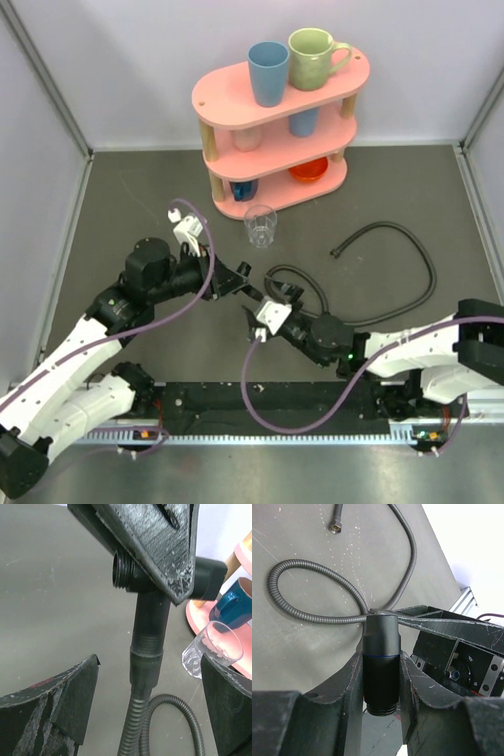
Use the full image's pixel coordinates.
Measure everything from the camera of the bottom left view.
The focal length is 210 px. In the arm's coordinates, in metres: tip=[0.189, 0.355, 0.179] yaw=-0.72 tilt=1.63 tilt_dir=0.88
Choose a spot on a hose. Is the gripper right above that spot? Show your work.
Hose: pixel (137, 724)
Going straight down, the gripper lands at: (88, 729)
Offset right in the image ≈ 0.003 m
Offset up in the image ≈ -0.037 m (measured in the arm's xy plane; from this camera angle, the point appears above the landing spot)
Image right, in the arm's axes = (cos(yaw), sin(yaw)) = (cos(-0.72), sin(-0.72)) = (0.752, -0.659)
Image up, in the arm's axes = (-sin(yaw), cos(yaw)) = (0.659, 0.752)
Move = offset right · image right + offset up · image up = 0.003 · (0.752, -0.659) + (-0.037) · (0.659, 0.752) = (-0.022, -0.030) m
New position = tip + move = (0.189, 0.355) + (-0.022, -0.030) = (0.167, 0.325) m
Length of the move = √((-0.022)² + (-0.030)²) = 0.037 m
Lined up (within 0.02 m)? 0.037 ≥ 0.02, so no
